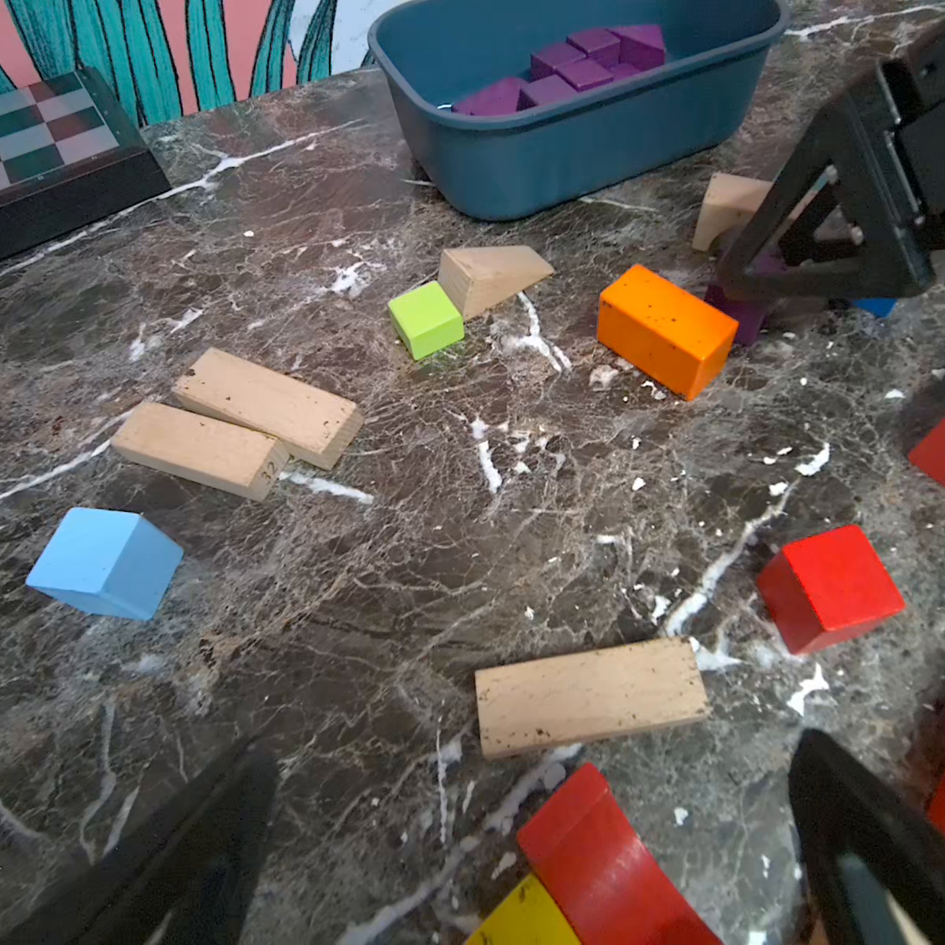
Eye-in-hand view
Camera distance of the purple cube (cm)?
26.2
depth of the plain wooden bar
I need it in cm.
17.5
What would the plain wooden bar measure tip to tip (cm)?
7.5
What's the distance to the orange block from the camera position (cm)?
24.0
